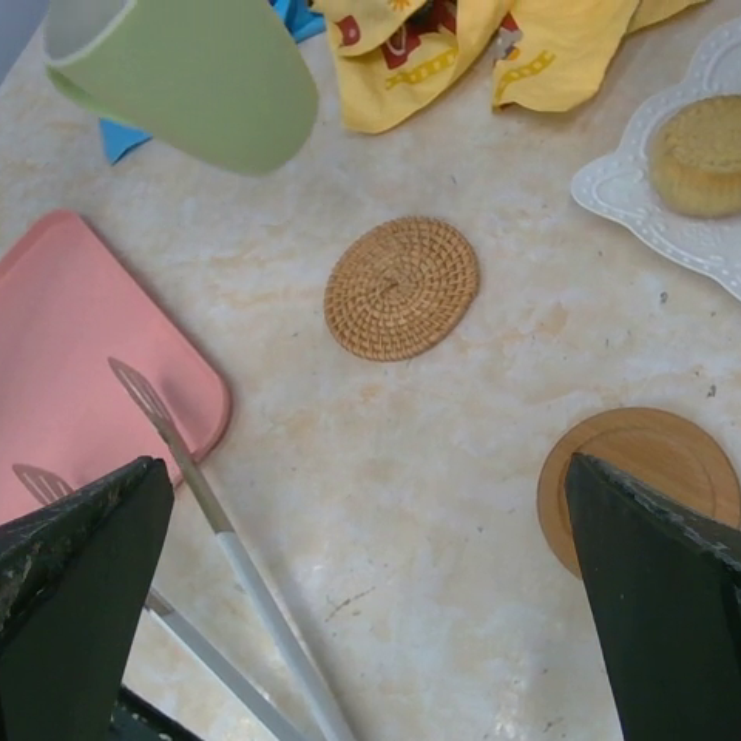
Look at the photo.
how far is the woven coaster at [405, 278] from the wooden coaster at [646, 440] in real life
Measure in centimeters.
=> Roughly 17.2 centimeters
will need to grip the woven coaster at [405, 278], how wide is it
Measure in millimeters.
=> Roughly 100 millimeters
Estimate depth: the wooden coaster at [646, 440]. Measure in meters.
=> Roughly 0.319 meters
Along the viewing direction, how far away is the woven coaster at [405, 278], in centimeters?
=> Roughly 41.1 centimeters
